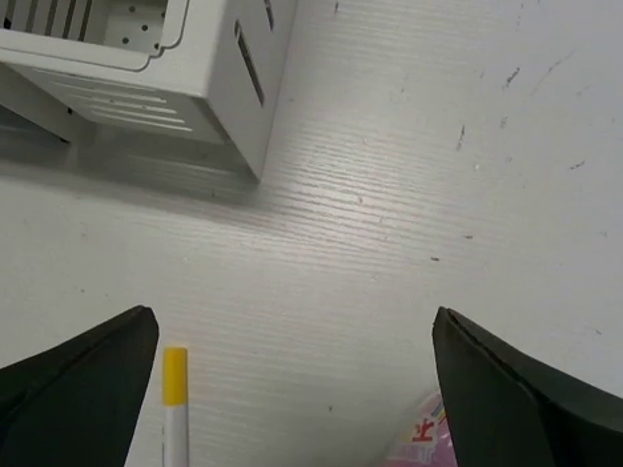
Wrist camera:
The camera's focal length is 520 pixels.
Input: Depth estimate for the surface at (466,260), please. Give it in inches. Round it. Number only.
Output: 11
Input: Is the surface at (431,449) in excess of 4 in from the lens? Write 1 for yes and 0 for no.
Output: 1
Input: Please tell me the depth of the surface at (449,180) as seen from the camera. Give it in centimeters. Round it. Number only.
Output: 29
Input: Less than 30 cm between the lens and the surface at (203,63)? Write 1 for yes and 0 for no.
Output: 1
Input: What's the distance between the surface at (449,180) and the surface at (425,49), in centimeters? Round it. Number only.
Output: 8
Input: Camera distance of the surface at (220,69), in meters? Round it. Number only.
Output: 0.18
